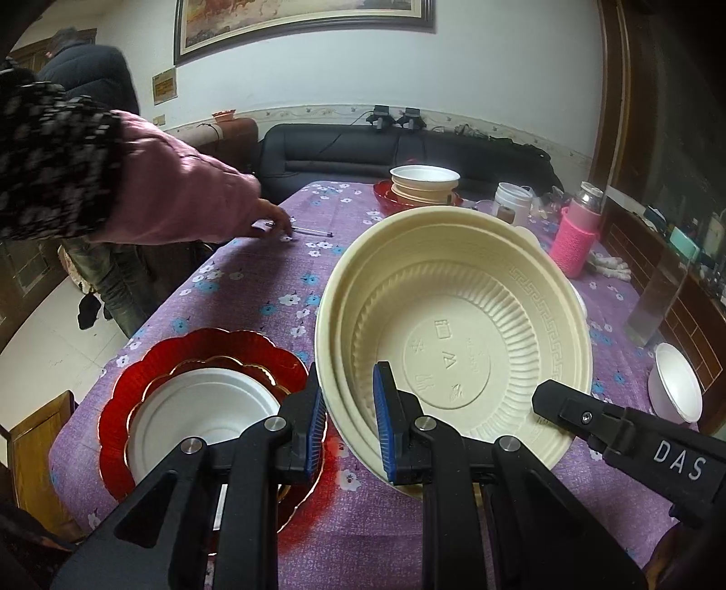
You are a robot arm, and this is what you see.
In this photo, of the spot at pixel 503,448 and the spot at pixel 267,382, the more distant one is the spot at pixel 267,382.
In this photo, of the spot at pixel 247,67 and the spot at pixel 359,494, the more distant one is the spot at pixel 247,67.
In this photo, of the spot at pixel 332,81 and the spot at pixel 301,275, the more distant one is the spot at pixel 332,81.
